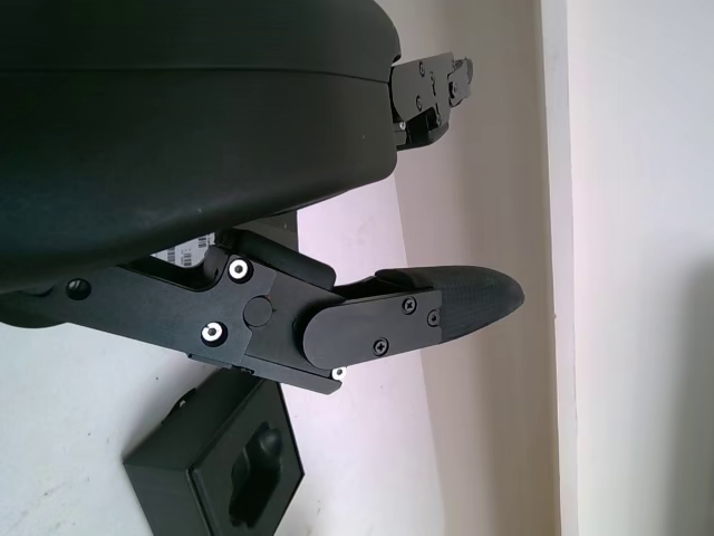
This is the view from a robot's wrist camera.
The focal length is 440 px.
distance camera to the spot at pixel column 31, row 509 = 14.1 cm
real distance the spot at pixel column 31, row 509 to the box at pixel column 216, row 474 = 5.8 cm
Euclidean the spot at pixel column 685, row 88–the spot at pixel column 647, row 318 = 21.4 cm
